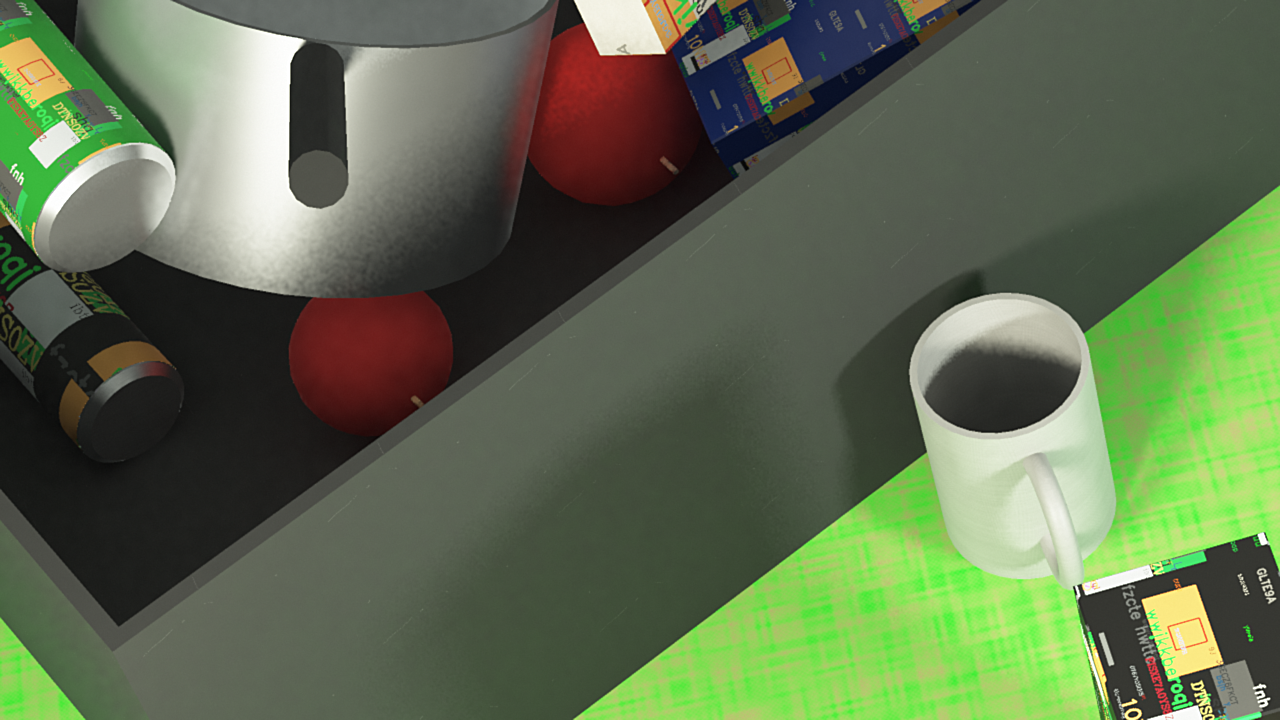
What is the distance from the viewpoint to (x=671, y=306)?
1598mm

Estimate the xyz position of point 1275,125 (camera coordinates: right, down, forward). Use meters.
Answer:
(0.267, -0.098, 1.784)

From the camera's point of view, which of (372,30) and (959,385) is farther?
(372,30)

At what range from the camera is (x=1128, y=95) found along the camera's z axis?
1702 mm

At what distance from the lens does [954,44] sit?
5.281 feet

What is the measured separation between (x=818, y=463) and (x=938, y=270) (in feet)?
0.312

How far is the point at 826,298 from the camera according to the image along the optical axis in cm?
165.7

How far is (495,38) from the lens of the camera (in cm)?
172.0

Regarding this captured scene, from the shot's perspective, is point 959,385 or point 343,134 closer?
point 343,134

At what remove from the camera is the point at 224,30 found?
168.9 centimetres

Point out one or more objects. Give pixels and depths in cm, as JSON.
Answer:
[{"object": "pot", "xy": [402, 125], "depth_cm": 171.3}]

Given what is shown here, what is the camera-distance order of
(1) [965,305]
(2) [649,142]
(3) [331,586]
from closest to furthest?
1. (3) [331,586]
2. (1) [965,305]
3. (2) [649,142]

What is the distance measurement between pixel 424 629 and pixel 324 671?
0.046 meters

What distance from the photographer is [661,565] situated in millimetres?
1697

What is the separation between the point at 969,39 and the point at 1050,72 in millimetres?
59

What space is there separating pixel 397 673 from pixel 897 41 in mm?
331

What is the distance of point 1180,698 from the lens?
1.442 m

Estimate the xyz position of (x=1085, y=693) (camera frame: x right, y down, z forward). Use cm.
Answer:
(17.7, 13.2, 168.5)
